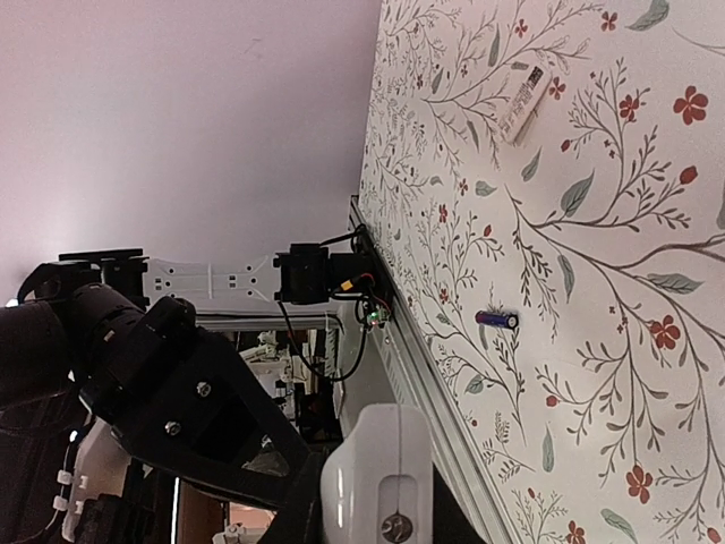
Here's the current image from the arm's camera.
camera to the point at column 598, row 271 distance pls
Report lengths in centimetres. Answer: The depth is 17.1 centimetres.
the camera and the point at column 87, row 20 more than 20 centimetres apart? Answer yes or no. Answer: Yes.
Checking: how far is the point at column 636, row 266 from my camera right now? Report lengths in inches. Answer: Roughly 5.8 inches from the viewpoint.
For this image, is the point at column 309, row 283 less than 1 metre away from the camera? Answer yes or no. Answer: Yes.
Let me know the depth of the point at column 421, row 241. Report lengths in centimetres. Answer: It's roughly 40.8 centimetres from the lens.
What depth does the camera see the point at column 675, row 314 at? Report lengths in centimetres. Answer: The depth is 12.5 centimetres.
